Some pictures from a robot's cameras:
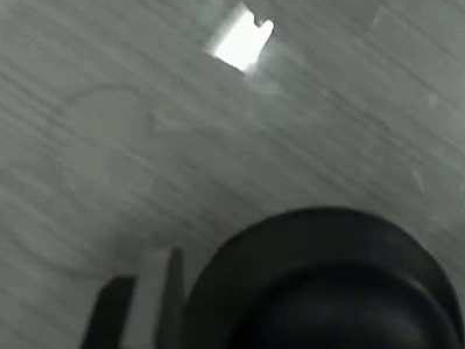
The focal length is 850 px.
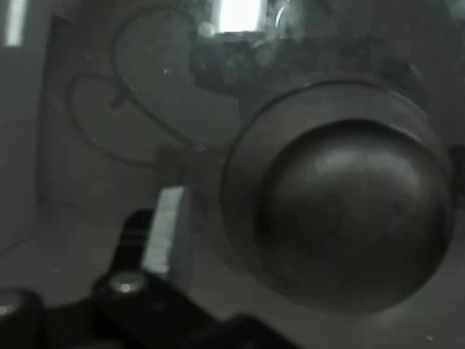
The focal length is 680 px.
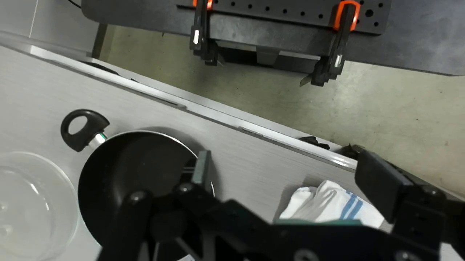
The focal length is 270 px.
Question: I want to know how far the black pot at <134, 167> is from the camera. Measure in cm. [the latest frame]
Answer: 55.3

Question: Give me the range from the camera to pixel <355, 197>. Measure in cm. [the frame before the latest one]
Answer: 15.2

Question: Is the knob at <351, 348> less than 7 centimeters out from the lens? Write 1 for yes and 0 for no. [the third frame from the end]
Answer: 0

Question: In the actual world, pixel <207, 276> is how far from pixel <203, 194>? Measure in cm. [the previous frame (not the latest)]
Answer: 2.4

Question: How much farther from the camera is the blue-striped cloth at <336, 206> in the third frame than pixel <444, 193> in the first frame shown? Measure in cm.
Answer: 27.8

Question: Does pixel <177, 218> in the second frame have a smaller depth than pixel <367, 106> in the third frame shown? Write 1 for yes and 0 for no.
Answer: 1

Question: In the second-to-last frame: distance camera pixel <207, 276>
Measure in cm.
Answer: 19.6

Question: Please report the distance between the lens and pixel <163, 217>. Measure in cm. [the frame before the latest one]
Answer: 14.1

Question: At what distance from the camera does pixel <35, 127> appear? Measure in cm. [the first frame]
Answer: 20.1

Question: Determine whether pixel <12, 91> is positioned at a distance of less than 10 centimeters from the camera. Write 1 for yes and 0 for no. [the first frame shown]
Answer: 0

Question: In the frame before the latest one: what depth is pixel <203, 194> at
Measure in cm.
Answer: 19.7

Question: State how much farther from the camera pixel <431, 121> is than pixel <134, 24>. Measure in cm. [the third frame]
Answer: 91.0

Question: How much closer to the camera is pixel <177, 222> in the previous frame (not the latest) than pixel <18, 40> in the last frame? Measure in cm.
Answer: 88.9

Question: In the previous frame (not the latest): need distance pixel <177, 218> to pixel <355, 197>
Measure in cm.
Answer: 4.1

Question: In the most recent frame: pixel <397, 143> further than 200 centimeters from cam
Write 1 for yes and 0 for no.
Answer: 0

